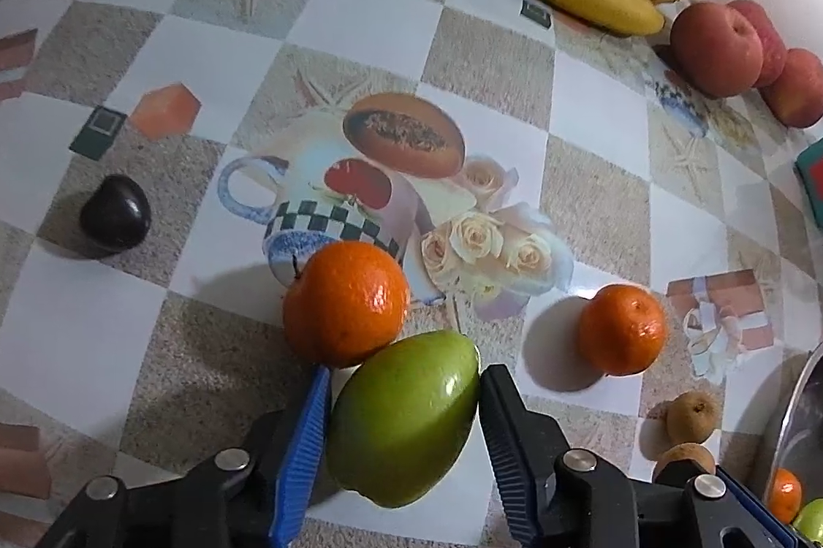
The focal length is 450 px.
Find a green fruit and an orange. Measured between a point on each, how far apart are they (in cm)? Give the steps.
Green fruit: pixel (401, 416), depth ≈ 10.9 cm
Orange: pixel (345, 304), depth ≈ 11.8 cm
Gap in the image plane ≈ 3.2 cm
Depth gap = 11.8 − 10.9 = 0.9 cm
Distance = √(gap in the image plane² + depth gap²) = √(3.2² + 0.9²) = 3.3 cm
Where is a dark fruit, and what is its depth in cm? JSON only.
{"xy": [118, 215], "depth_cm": 13.0}
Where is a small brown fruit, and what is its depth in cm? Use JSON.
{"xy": [690, 419], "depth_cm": 15.4}
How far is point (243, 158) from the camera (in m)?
0.166
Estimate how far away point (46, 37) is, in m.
0.160
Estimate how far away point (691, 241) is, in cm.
20.9
